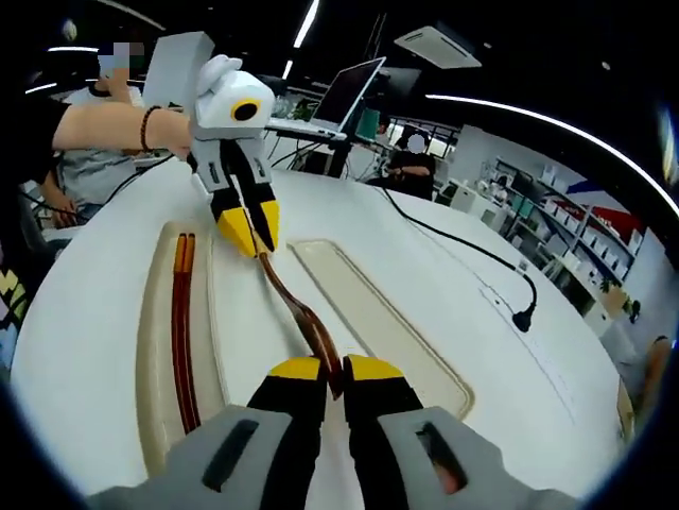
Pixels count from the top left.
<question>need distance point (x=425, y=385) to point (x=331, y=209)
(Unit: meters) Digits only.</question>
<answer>0.30</answer>
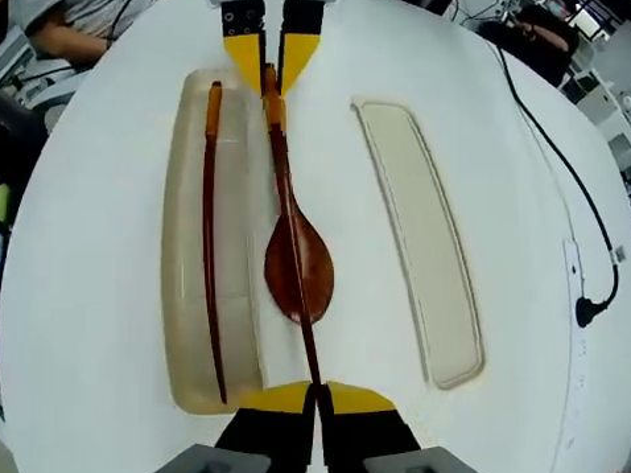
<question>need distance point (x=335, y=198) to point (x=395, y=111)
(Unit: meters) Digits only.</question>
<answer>0.11</answer>
